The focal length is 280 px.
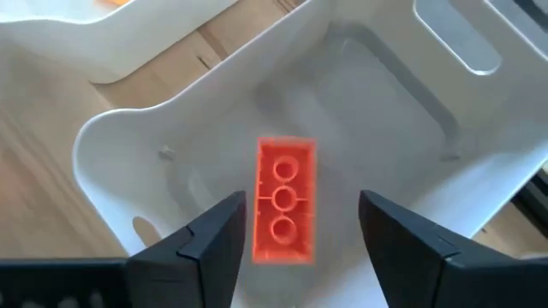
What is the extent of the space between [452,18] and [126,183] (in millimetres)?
234

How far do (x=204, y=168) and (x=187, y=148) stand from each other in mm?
19

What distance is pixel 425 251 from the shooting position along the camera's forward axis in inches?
2.57

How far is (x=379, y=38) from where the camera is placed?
208 millimetres

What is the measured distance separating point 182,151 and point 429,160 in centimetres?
17.5

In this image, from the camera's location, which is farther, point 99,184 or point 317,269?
point 317,269

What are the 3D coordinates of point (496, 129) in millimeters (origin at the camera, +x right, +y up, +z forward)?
(128, 15, 161)

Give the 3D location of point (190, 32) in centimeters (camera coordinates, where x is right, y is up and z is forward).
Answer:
(-6.6, 9.1, 20.6)

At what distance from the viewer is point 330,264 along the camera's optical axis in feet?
0.603

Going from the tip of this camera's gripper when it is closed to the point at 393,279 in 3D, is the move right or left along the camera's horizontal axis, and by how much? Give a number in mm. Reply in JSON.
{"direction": "right", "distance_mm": 23}

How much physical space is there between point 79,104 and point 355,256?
0.218 m

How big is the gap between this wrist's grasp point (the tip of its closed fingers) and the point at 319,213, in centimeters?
8.4

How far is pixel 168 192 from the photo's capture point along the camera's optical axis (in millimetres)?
185

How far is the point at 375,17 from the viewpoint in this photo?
196 millimetres

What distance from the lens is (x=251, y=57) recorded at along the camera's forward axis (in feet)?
0.523

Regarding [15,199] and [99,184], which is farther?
[15,199]

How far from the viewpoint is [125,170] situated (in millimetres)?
134

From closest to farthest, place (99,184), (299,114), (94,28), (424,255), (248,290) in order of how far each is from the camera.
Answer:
1. (424,255)
2. (99,184)
3. (94,28)
4. (248,290)
5. (299,114)

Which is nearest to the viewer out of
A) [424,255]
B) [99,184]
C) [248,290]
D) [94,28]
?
[424,255]

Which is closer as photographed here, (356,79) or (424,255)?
(424,255)

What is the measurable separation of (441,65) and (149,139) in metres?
0.182

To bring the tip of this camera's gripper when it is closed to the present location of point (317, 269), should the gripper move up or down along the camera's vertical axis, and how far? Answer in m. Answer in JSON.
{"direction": "down", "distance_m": 0.058}

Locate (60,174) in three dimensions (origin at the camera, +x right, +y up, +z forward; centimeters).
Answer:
(-14.6, -1.4, 18.3)

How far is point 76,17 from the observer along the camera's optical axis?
0.202 metres

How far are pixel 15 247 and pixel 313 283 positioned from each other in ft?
0.626

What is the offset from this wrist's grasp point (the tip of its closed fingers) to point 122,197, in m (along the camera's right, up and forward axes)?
(-0.079, 0.000, 0.011)

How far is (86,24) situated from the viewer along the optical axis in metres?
0.140
